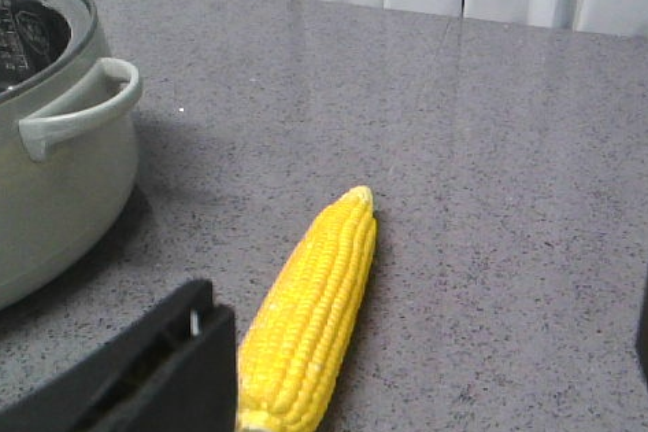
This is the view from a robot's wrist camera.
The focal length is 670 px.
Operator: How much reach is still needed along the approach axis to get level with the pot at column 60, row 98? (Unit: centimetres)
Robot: Approx. 24cm.
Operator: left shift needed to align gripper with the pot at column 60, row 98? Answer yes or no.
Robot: yes
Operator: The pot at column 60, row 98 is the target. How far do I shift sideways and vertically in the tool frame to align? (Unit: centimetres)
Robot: 19cm left / 3cm down.
